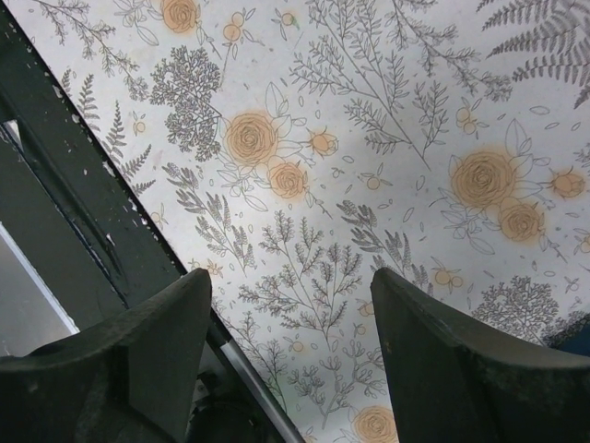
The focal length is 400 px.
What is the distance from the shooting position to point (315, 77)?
0.288 meters

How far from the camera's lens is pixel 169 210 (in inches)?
12.86

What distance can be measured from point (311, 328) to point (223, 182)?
138mm

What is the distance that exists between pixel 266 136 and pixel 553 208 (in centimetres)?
21.2

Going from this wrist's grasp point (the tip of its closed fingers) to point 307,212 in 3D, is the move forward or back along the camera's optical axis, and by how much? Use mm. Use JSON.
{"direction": "forward", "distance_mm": 160}

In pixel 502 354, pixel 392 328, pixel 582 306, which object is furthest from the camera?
pixel 582 306

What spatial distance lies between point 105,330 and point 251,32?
0.258 meters

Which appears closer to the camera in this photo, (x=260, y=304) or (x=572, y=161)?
(x=572, y=161)

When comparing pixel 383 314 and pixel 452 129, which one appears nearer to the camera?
pixel 383 314

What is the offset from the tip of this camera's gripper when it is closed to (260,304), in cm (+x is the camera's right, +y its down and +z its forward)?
(-2.7, 4.8, 18.1)

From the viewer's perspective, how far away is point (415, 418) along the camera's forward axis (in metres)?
0.097

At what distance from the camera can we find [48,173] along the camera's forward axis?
1.102 ft

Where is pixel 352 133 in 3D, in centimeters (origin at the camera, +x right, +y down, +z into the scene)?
(4.2, -6.4, 29.2)

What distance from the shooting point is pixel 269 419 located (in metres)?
0.348

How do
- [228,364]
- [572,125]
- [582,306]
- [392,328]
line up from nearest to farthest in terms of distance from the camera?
[392,328] → [572,125] → [582,306] → [228,364]

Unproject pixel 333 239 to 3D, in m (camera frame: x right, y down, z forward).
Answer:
(0.030, 0.014, 0.310)

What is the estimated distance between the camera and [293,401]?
13.53 inches

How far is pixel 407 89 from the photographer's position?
280 mm

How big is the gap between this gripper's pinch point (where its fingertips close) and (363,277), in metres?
0.173

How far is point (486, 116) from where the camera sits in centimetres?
27.5

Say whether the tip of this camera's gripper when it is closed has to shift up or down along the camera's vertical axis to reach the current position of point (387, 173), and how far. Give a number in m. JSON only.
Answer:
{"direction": "up", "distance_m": 0.055}

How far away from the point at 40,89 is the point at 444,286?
0.359m

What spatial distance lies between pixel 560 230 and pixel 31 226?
16.72 inches

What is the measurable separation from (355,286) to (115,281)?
8.13 inches

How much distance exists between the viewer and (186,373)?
0.374 ft

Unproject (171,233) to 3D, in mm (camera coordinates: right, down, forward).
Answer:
(-103, 10, 330)

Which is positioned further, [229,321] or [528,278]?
[229,321]
